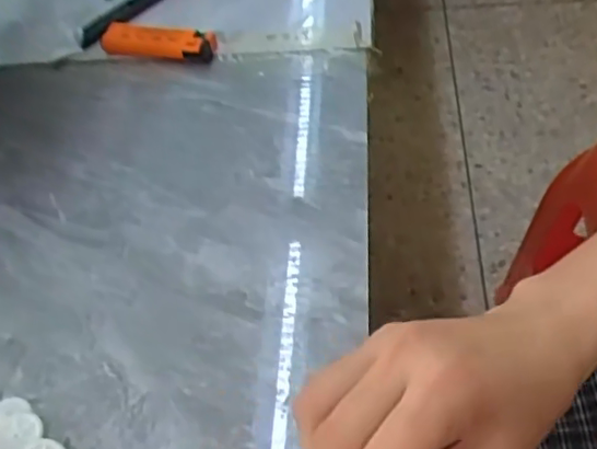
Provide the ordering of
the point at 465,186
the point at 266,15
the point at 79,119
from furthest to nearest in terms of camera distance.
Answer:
the point at 465,186, the point at 266,15, the point at 79,119

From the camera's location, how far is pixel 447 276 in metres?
1.21

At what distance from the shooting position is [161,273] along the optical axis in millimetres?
332

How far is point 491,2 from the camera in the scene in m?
1.87

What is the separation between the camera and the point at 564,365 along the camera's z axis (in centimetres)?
24.8

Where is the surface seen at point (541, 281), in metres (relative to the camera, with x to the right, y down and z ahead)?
(0.114, 0.027, 0.294)

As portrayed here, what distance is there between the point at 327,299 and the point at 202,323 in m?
0.06

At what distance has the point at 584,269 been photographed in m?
0.29

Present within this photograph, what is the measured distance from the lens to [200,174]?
0.37 metres

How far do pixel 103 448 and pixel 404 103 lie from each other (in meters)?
1.41

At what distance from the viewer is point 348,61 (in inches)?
16.73

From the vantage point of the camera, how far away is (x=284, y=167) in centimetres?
37.0

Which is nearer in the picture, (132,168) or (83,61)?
(132,168)

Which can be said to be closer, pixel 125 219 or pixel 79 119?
pixel 125 219

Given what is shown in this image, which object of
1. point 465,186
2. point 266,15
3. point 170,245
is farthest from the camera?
point 465,186

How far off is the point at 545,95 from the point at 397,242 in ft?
1.99

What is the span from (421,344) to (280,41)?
11.15 inches

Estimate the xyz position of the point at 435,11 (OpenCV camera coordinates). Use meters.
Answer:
(0.405, -0.627, 1.848)

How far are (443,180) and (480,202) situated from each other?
0.10m

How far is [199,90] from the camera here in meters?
0.42

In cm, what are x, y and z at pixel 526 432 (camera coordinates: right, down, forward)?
(8.8, 8.0, 24.3)

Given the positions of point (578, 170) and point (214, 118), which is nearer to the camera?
point (214, 118)

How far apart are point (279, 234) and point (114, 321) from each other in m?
0.10
